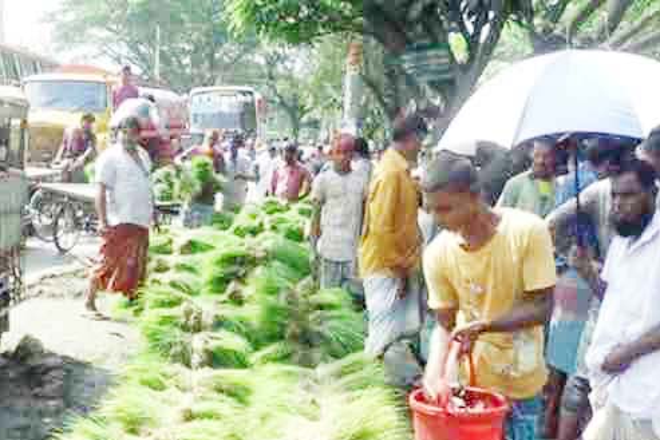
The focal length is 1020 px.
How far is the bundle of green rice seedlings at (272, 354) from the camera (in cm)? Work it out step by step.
Endpoints: (252, 354), (293, 351)
True span: about 23.9 cm
Span in pixels = sqrt((293 - 252)^2 + (354 - 351)^2) = 41 px
Distance = focal length * true span / span in pixels = 1020 * 23.9 / 41 = 594.6 cm
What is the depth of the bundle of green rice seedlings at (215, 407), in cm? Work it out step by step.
Endpoints: (180, 410), (241, 408)
True span: about 28.3 cm
Span in pixels = sqrt((241 - 180)^2 + (410 - 408)^2) = 61 px
Distance = focal length * true span / span in pixels = 1020 * 28.3 / 61 = 473.2 cm
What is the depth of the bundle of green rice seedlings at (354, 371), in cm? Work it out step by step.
Endpoints: (316, 377), (382, 366)
True span: about 34.3 cm
Span in pixels = sqrt((382 - 316)^2 + (377 - 366)^2) = 67 px
Distance = focal length * true span / span in pixels = 1020 * 34.3 / 67 = 522.2 cm
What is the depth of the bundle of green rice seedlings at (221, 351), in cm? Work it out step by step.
Endpoints: (189, 349), (253, 349)
True span: about 36.0 cm
Span in pixels = 253 - 189 = 64 px
Distance = focal length * true span / span in pixels = 1020 * 36.0 / 64 = 573.8 cm
